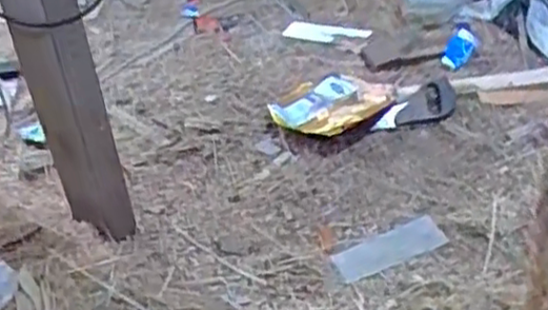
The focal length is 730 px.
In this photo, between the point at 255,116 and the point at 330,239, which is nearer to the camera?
the point at 330,239

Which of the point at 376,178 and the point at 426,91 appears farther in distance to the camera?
the point at 426,91

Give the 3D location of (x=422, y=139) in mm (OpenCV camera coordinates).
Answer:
(329, -34, 1634)

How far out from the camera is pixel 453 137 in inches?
64.16

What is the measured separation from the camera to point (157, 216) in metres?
1.36

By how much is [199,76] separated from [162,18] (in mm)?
416

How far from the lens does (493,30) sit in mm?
1881

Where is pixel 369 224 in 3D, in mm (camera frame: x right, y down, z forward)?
(182, 131, 1396)

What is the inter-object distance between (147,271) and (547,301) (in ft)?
2.54

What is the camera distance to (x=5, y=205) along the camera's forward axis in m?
1.40

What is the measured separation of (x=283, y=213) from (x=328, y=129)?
28.0cm

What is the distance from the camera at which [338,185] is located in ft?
4.88

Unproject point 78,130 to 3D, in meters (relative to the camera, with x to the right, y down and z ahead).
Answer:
(-0.334, -0.042, 1.246)

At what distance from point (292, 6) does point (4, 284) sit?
1106 millimetres

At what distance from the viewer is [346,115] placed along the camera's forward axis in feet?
5.44

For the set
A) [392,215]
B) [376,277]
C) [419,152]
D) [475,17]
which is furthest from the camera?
[475,17]

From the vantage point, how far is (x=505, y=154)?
1576 millimetres

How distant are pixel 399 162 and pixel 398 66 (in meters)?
0.35

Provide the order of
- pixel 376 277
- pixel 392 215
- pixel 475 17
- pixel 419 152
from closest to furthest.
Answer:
pixel 376 277, pixel 392 215, pixel 419 152, pixel 475 17

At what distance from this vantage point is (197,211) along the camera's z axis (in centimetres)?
139.9

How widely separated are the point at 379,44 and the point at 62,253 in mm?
1005

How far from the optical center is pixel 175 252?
4.297 ft

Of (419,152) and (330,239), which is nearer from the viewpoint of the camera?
(330,239)
